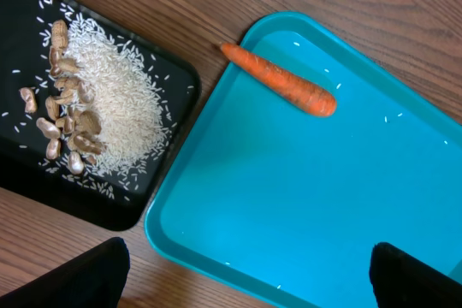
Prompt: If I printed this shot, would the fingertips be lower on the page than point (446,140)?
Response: Yes.

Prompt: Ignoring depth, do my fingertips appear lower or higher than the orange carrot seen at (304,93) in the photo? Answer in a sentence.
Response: In the photo, the fingertips appear lower than the orange carrot seen at (304,93).

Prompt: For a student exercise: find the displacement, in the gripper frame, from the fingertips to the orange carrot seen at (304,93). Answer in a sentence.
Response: Head 52 millimeters to the right, 7 millimeters up and 198 millimeters forward.

